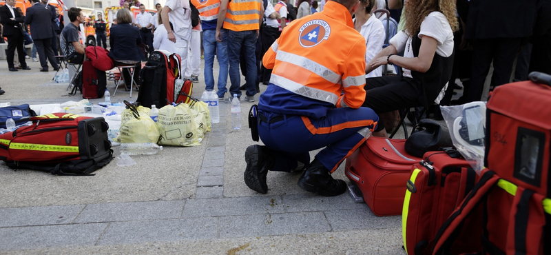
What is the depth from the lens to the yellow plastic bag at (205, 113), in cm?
490.4
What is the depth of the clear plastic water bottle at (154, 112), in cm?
456.2
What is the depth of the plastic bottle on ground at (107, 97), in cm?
604.9
